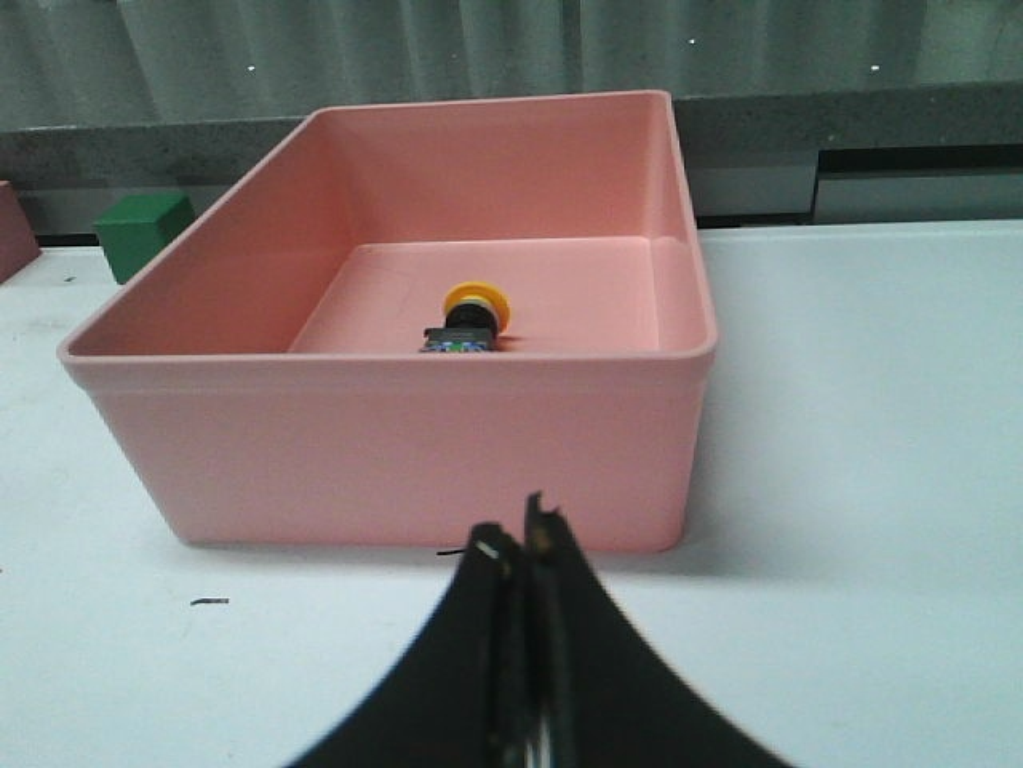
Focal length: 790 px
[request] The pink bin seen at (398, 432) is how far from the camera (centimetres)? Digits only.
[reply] 29.1
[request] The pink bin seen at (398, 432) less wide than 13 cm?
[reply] No.
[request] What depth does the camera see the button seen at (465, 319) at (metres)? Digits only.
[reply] 0.425
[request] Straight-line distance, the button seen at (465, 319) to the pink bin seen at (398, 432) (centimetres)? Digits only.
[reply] 14.4
